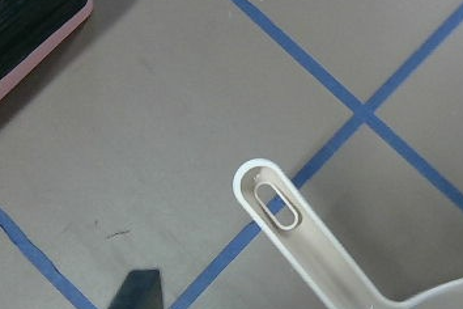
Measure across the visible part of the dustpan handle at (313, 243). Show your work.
Real size: about 3.7 cm
Edges: (289, 263), (329, 232)
Size in pixels = sqrt((329 - 289)^2 + (263 - 232)^2) = 51 px
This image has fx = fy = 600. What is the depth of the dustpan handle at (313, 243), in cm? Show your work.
Depth = focal length * real size / size in pixels = 600 * 3.7 / 51 = 43.5 cm
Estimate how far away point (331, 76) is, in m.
0.466
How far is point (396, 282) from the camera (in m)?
0.435
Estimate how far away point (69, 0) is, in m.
0.436
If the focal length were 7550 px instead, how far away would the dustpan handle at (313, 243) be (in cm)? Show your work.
Depth = focal length * real size / size in pixels = 7550 * 3.7 / 51 = 547.7 cm
